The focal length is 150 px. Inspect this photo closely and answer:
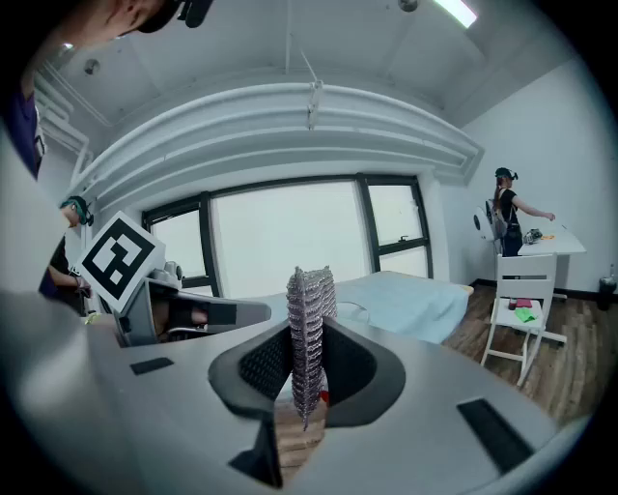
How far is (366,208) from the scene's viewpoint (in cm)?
152.7

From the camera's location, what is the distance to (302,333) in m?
0.08

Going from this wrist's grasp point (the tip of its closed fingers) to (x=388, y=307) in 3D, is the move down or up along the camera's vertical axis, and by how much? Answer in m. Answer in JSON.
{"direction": "down", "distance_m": 0.224}

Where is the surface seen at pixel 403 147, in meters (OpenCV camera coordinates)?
(1.135, -1.169, 1.359)

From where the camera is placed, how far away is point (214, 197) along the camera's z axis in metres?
1.41

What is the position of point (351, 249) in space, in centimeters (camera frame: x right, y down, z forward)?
(48.0, 5.0, 158.4)

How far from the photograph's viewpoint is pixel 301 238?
1.53 metres

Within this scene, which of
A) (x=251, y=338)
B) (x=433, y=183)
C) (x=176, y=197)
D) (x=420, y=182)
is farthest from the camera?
(x=420, y=182)

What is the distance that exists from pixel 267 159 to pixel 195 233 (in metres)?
1.10

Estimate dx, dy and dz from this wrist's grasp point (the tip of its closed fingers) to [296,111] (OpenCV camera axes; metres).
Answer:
(-0.076, -1.059, 0.758)

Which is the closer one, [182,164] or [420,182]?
[182,164]

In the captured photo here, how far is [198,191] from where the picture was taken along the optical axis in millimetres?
1287

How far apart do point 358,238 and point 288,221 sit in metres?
0.81

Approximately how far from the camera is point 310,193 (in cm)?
157.0

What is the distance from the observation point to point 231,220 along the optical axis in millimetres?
1451

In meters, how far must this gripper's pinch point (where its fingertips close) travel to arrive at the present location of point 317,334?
0.02

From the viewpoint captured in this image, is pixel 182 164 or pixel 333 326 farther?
pixel 182 164

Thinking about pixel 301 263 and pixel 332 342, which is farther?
pixel 301 263

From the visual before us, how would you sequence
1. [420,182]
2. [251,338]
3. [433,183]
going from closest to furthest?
[251,338], [433,183], [420,182]

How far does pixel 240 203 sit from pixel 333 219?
3.393 feet

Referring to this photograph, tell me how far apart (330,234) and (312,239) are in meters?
0.21

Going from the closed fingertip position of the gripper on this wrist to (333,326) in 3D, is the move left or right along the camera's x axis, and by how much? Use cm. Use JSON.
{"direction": "right", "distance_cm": 2.3}

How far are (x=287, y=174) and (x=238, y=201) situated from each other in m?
0.61

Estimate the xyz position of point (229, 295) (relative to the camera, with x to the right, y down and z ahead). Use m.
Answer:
(-0.844, 0.536, 1.408)

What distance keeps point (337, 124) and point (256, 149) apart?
75.0 cm

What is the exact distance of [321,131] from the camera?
3.726 feet

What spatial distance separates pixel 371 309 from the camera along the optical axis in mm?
592
